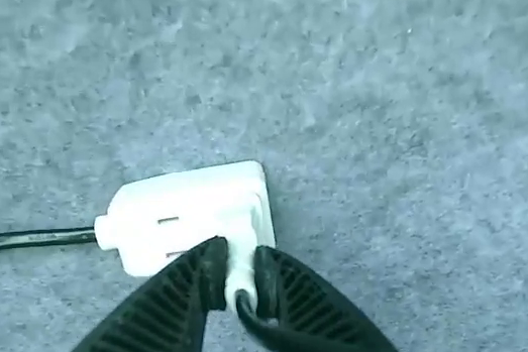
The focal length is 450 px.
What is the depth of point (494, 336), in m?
0.194
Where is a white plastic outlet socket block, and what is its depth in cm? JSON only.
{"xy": [157, 217], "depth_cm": 13.4}
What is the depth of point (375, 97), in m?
0.141
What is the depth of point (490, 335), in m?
0.193
